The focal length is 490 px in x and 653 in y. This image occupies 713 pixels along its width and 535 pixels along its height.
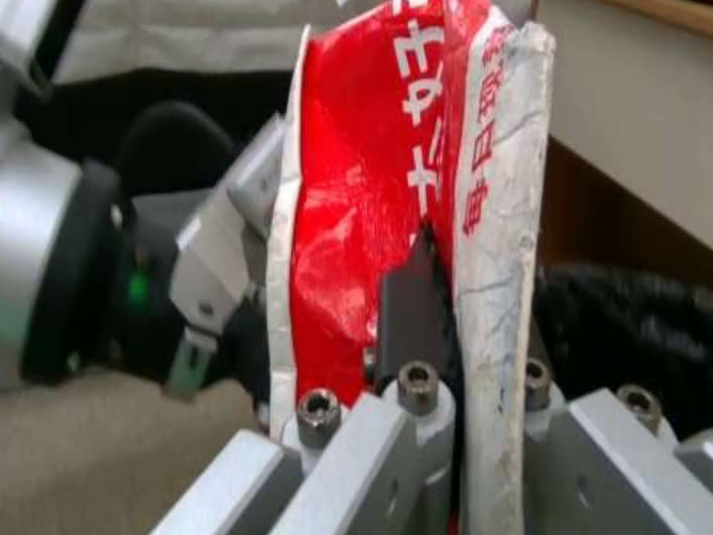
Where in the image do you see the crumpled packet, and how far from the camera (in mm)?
[354, 199], 148 mm

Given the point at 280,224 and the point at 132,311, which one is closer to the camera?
the point at 280,224

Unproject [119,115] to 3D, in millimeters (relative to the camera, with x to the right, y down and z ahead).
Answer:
(-274, -133, 593)

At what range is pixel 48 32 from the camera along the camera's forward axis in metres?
0.19

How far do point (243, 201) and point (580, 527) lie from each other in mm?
163

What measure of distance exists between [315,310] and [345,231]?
0.066ft

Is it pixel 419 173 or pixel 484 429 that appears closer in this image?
pixel 484 429

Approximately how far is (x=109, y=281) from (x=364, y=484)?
0.500 ft

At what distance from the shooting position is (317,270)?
0.14m

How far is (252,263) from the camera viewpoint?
0.704 feet

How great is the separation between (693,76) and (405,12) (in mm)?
481

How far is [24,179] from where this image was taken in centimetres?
18.1

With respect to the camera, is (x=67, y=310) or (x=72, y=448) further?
(x=72, y=448)

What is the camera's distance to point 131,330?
0.633ft

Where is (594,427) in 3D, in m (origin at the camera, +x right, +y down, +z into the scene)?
(0.039, 0.020, 0.077)

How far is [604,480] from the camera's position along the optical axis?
0.241 feet

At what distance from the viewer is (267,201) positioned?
0.21m

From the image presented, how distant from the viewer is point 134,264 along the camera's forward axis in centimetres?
19.1
